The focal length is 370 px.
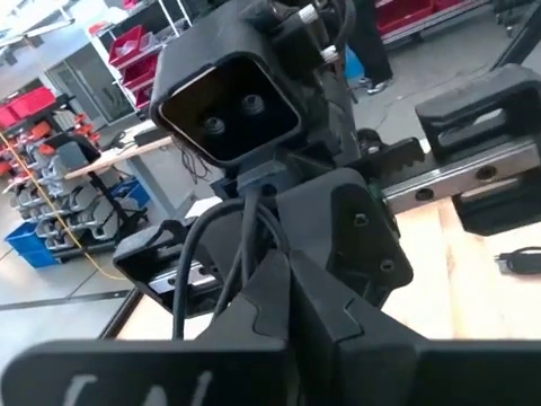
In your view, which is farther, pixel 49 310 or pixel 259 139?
pixel 49 310

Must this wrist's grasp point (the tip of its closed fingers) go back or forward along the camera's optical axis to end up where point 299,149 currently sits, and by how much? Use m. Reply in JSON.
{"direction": "forward", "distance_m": 0.041}

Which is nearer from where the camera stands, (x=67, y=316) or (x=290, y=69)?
(x=290, y=69)

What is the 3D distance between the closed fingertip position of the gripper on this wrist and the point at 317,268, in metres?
0.019

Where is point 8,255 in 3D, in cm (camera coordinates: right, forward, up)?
(-300.4, 401.8, -60.0)

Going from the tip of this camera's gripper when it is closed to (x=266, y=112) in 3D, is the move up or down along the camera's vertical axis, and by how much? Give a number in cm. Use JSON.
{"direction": "up", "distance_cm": 5.4}

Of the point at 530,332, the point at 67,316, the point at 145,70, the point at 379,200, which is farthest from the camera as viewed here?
the point at 145,70

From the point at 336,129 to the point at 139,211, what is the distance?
3.445 m

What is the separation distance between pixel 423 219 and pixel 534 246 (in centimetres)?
13.9

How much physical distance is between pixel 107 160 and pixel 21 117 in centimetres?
79.8

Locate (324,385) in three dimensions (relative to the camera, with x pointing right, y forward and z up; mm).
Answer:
(10, 70, -35)

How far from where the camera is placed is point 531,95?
0.364 feet

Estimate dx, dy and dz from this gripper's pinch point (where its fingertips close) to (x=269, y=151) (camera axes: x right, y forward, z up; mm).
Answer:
(-6, 39, 41)

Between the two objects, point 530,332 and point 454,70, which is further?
point 454,70

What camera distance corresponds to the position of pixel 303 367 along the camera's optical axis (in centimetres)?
8.5

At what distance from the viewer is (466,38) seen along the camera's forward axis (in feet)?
11.916

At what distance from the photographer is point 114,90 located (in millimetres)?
5026

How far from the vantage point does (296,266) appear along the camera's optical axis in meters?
0.093

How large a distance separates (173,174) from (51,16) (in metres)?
3.064

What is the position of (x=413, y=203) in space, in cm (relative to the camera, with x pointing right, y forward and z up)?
(5.2, 13.6, 0.0)

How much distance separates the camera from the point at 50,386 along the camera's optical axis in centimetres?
3.5

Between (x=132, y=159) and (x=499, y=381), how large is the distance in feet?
9.861

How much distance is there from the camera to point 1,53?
14.569 ft

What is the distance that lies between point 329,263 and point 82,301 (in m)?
2.976

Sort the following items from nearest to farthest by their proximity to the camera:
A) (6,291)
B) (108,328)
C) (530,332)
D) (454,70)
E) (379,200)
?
(379,200) → (530,332) → (108,328) → (454,70) → (6,291)

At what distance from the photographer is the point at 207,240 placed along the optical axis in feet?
0.458

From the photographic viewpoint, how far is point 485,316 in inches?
14.74
